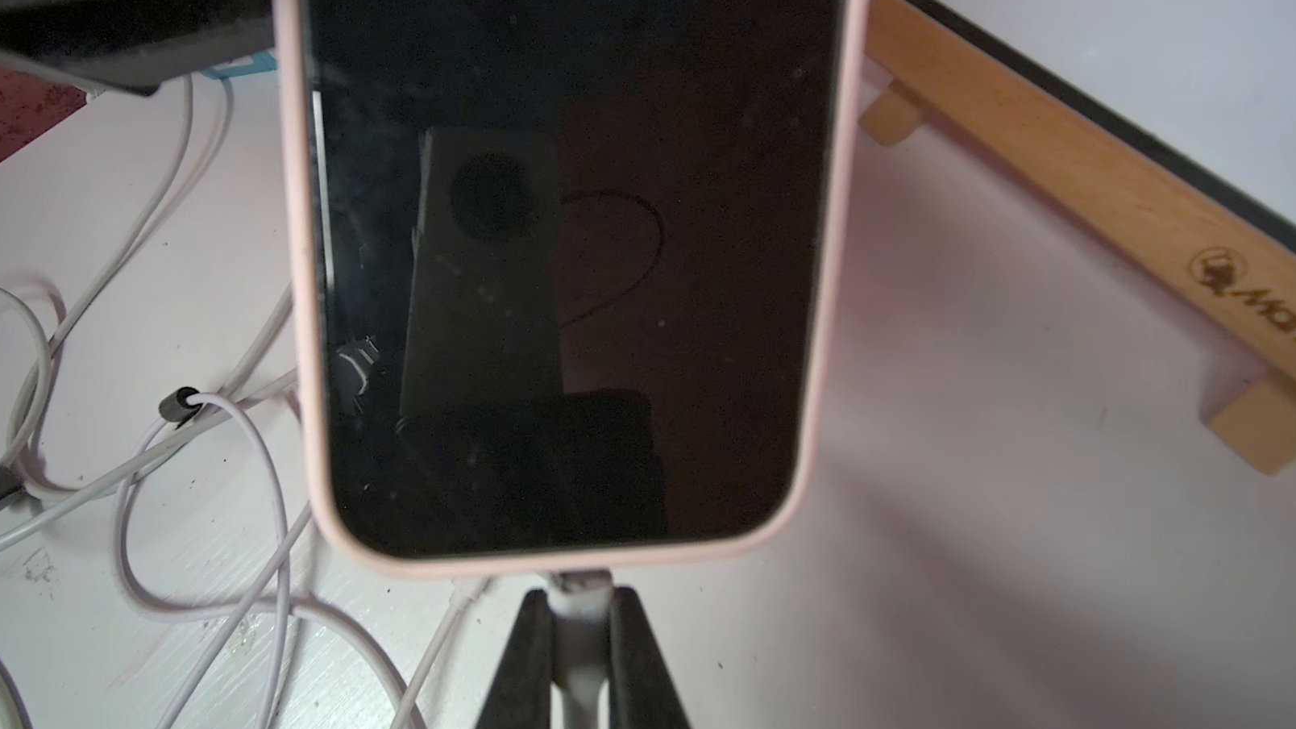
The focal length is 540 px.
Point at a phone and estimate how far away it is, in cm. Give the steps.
Pixel: (570, 93)
Endpoints: (288, 217), (846, 192)
Apparent size = √((846 − 288)² + (217 − 192)²) = 559 px
True size ≈ 7.6 cm
Depth = focal length × true size ÷ apparent size = 540 × 7.6 ÷ 559 = 7.3 cm
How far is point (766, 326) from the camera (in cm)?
7.9
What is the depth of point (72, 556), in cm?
23.3
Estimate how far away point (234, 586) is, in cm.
21.4
